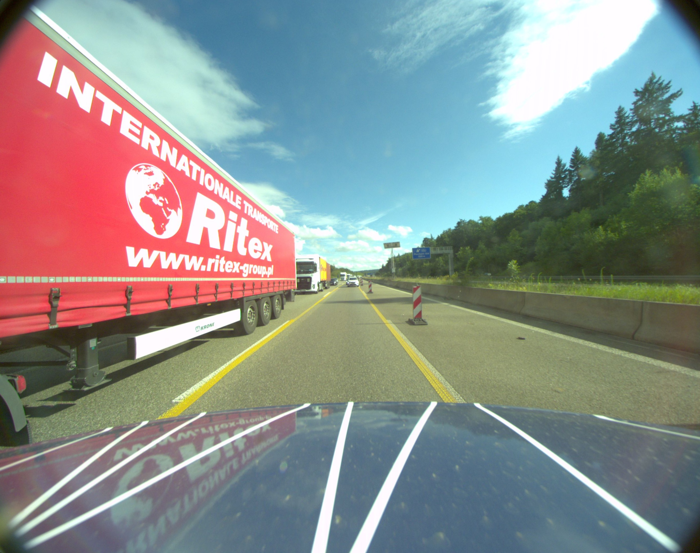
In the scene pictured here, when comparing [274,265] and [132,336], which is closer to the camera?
[132,336]

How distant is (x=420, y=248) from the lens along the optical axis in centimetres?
6488

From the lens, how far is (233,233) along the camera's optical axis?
5835 millimetres

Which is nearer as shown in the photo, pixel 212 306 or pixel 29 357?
pixel 29 357

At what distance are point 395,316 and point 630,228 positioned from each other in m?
29.9

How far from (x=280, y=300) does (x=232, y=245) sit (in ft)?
15.7

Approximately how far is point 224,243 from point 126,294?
2.55 meters

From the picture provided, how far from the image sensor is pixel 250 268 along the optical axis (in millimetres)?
6817

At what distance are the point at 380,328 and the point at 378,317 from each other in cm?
205

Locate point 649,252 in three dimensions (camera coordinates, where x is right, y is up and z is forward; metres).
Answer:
(26.64, 2.42, 21.94)

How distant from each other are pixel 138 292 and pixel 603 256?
38.7 m

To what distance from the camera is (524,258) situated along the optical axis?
52.5 m

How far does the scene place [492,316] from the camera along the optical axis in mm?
9238

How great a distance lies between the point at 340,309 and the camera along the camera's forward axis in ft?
41.6

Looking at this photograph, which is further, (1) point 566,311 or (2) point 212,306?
(1) point 566,311

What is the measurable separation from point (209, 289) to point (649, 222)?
35537 mm

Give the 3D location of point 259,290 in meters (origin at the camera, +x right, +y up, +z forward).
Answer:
(-2.80, -0.35, 7.45)

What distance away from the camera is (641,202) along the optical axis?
899 inches

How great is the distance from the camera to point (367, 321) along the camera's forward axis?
8977 millimetres

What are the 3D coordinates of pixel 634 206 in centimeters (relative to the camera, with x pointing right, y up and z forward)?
(2656, 682, 2303)

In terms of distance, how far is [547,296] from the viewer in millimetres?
8496

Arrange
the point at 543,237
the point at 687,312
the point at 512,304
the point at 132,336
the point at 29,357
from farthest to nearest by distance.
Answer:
1. the point at 543,237
2. the point at 512,304
3. the point at 687,312
4. the point at 132,336
5. the point at 29,357

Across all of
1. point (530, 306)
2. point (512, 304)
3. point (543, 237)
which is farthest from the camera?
point (543, 237)
